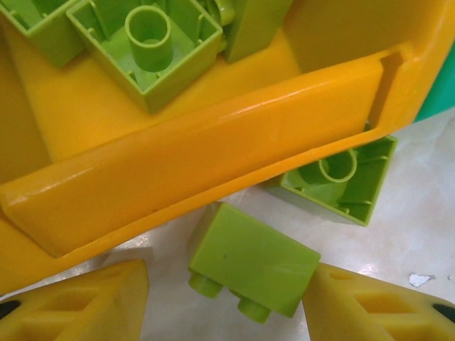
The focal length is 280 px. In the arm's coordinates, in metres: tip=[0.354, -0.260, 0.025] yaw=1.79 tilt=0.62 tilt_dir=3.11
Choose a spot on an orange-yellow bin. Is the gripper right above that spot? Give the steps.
Orange-yellow bin: pixel (213, 156)
Spot straight below the gripper: (225, 274)
Offset right in the image: about -0.009 m
Offset up in the image: about 0.033 m
Image right, in the arm's axes = (cos(yaw), sin(yaw)) = (cos(1.79), sin(1.79)) = (-0.217, 0.976)
Image up, in the arm's axes = (-sin(yaw), cos(yaw)) = (-0.976, -0.217)
Move = offset right * image right + offset up * image up = -0.009 * (-0.217, 0.976) + 0.033 * (-0.976, -0.217) = (-0.030, -0.016) m
Target = tip + move = (0.354, -0.260) + (-0.030, -0.016) = (0.324, -0.276) m
Distance to move = sqrt((-0.030)^2 + (-0.016)^2) = 0.034 m
Lined up (within 0.02 m)? 0.034 >= 0.02, so no
